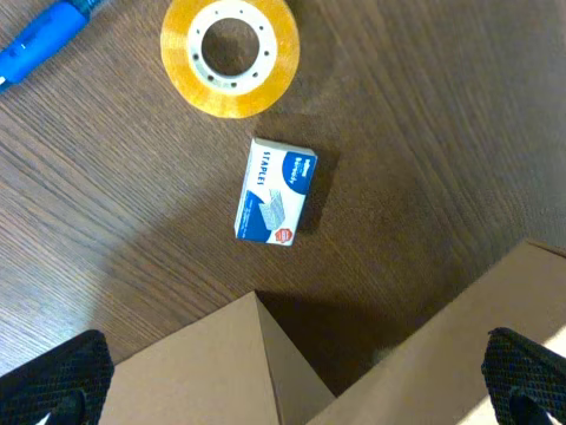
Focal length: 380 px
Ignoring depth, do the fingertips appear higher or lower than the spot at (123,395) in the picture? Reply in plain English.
The fingertips are higher in the picture.
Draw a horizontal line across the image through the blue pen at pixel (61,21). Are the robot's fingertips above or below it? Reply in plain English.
The robot's fingertips appear below the blue pen at pixel (61,21) in the image.
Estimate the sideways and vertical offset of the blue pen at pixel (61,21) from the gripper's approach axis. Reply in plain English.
To line the gripper up with the blue pen at pixel (61,21) in its own frame, it should move 9.2 centimetres to the left and 7.4 centimetres up.
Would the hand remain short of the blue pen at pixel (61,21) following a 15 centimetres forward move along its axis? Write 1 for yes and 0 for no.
0
